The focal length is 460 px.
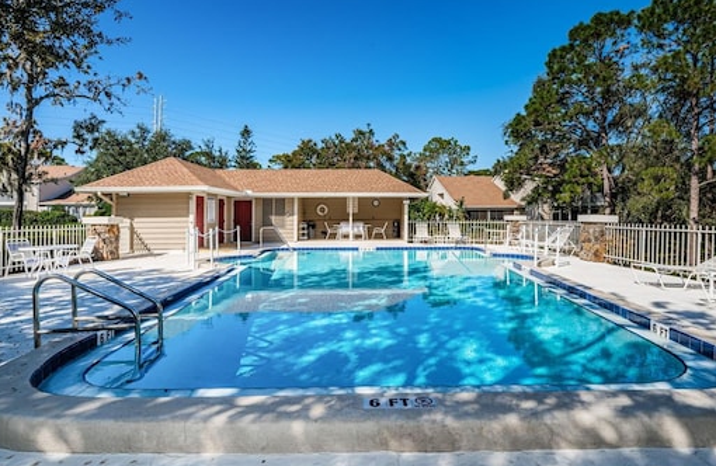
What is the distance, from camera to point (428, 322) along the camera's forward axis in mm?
7022

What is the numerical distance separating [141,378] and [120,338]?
3.74ft

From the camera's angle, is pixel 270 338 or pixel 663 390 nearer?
pixel 663 390

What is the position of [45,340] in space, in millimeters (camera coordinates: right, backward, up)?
(-3500, -5104, -1206)

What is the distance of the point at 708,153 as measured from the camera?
1580 cm

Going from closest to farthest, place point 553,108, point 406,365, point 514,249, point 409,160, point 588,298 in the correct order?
point 406,365 → point 588,298 → point 514,249 → point 553,108 → point 409,160

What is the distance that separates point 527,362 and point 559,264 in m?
7.97

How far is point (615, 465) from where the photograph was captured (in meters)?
2.51

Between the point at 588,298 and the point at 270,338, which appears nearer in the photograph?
the point at 270,338

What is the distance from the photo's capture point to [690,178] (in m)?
18.5

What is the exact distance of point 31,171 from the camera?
850 inches

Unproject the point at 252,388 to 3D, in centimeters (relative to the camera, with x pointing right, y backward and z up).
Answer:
(-102, -436, -149)

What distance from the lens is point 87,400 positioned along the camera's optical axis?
2.95 metres

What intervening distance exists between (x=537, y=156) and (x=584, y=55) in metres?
5.28

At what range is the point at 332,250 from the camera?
17897 millimetres

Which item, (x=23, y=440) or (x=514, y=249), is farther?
(x=514, y=249)

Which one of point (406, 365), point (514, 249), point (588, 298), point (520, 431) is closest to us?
point (520, 431)

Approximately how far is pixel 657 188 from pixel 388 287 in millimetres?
12415

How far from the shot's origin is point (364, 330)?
6.53m

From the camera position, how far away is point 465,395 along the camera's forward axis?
3.06 m

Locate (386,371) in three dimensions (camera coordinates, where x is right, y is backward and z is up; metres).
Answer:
(0.32, -5.00, -1.52)

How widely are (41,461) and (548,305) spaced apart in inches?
297

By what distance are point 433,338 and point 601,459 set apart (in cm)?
362
